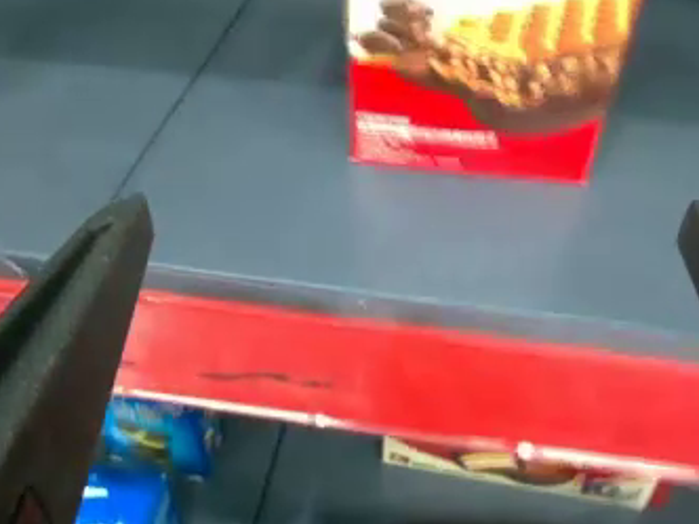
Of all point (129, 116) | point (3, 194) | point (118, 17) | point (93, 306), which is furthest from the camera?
point (118, 17)

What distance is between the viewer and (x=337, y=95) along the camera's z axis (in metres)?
0.344

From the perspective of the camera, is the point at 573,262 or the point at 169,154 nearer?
the point at 573,262

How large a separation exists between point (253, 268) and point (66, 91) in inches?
6.27

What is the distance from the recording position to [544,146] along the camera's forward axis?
0.293m

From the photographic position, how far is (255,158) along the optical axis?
0.997ft

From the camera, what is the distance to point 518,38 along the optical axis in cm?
26.0

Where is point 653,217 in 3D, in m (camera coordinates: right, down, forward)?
(0.126, -0.018, 0.280)

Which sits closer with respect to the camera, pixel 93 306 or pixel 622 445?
pixel 93 306

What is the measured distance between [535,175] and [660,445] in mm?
122

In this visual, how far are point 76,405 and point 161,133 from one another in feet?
0.791

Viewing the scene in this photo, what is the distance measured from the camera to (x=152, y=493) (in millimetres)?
523

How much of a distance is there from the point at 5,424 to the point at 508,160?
254mm

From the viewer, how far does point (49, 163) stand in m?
0.298

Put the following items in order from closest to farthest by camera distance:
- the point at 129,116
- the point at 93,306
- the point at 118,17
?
the point at 93,306 → the point at 129,116 → the point at 118,17

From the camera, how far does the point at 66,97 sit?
336mm

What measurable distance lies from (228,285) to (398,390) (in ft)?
0.237

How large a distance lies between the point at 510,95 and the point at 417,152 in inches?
1.83

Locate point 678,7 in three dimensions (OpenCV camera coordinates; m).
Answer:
(0.212, -0.164, 0.429)

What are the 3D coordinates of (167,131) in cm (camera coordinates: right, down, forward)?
(-8.3, -6.0, 31.7)

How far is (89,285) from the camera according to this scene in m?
0.101

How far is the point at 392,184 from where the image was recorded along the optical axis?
0.296 meters

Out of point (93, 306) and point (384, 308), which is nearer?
point (93, 306)
